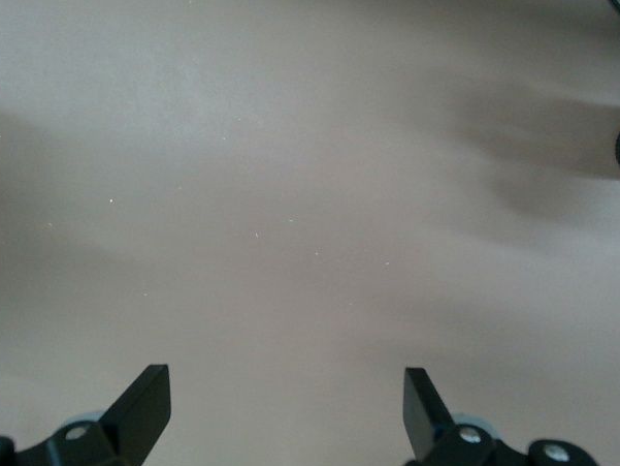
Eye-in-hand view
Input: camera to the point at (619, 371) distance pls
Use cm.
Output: 57.0 centimetres
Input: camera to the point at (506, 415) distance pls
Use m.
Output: 0.589 metres
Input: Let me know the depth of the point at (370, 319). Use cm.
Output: 58.5 centimetres
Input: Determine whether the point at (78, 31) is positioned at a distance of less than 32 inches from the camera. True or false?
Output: true
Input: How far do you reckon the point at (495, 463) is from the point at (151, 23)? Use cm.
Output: 63.3 centimetres
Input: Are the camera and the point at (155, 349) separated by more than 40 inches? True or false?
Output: false
